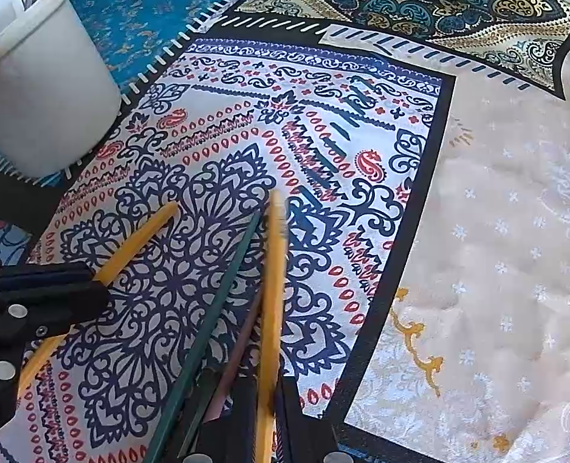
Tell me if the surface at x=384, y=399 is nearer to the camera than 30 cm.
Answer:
Yes.
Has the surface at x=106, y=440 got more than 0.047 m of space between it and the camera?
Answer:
Yes.
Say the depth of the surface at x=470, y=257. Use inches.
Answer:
5.4 in.
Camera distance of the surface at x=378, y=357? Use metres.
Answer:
0.124 m.
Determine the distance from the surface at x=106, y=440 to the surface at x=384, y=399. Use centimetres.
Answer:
10.7 cm.
